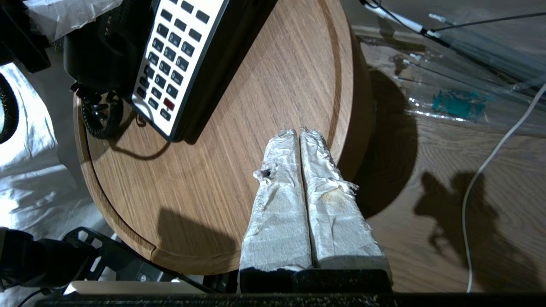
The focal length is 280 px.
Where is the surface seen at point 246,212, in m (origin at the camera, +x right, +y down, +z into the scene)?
(-0.027, 0.059, 0.287)

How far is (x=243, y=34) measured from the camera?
266 millimetres

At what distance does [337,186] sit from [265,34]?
0.749 feet

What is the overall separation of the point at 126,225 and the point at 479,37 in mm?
688

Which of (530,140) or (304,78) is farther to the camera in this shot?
(530,140)

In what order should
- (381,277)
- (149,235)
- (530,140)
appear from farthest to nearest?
(530,140) > (149,235) > (381,277)

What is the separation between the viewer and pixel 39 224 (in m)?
0.605

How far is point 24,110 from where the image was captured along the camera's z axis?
50.3cm

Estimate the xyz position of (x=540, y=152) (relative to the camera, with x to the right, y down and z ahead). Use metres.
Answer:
(0.621, -0.010, 0.625)

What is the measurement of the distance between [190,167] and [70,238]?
1.606 feet

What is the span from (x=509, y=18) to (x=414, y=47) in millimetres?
215

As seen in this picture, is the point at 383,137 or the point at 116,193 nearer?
the point at 116,193

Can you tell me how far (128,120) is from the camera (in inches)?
14.33

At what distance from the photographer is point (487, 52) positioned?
52.2cm

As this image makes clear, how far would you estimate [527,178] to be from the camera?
0.642m

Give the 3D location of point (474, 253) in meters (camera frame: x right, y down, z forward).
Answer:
(0.530, 0.253, 0.711)

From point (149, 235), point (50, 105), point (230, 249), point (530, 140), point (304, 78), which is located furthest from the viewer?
point (530, 140)

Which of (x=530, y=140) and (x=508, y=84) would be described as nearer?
(x=508, y=84)

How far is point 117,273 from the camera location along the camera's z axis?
1.815ft

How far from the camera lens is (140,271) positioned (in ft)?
1.788

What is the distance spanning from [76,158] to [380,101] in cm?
78.2

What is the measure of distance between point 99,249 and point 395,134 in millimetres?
788

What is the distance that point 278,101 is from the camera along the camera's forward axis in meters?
0.269
